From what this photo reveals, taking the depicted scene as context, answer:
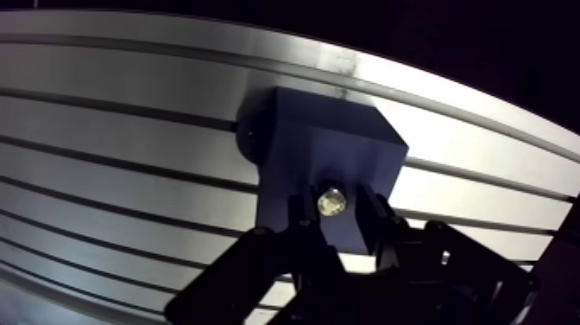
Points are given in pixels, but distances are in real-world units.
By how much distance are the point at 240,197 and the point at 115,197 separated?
0.379 feet

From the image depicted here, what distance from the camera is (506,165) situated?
0.838ft

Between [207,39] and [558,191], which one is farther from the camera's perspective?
[558,191]

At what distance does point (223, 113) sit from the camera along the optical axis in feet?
0.776

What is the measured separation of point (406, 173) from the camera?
0.260m

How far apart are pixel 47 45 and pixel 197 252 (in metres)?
0.230

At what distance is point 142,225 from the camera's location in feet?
0.942

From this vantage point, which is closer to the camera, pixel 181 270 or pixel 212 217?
pixel 212 217

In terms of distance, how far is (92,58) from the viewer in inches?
8.40

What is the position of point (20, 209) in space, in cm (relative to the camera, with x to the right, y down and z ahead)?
(-28.4, 4.8, 28.3)

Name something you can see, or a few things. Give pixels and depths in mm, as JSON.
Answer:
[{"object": "blue block", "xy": [332, 143], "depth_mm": 172}, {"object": "slotted aluminium table", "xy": [121, 130], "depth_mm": 242}]

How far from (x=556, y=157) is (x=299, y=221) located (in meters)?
0.302

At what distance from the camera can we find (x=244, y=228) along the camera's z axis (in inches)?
11.26

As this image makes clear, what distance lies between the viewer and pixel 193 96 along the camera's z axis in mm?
230

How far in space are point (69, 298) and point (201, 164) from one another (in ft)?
0.951

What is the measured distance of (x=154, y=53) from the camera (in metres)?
0.215

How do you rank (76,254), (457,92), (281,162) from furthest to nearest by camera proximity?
(76,254), (457,92), (281,162)

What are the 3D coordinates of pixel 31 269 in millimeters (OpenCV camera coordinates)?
(-320, 135, 328)
